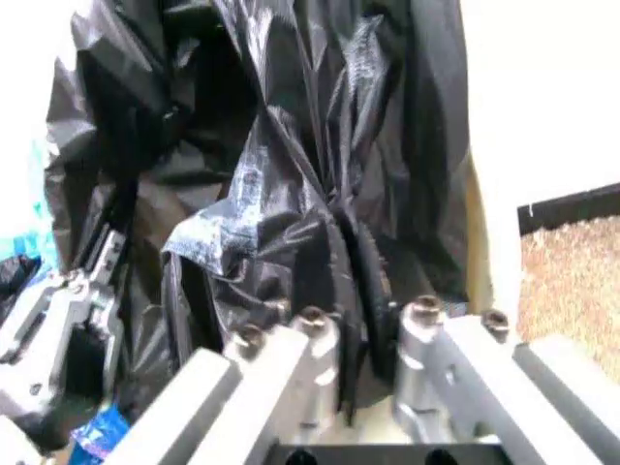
pixel (x=88, y=302) z-depth (centimetres): 18.5
depth reading for pixel (x=121, y=210) (centimetres): 21.5
nearer item, pixel (x=121, y=239) vs pixel (x=57, y=305): pixel (x=57, y=305)
viewer distance to pixel (x=98, y=190) (centimetres): 19.7
pixel (x=98, y=65) distance to camera (centimetres): 17.2
Distance (pixel (x=121, y=210), pixel (x=77, y=326)) (centimetres): 6.3
camera depth of pixel (x=77, y=326) (centimetres): 18.0
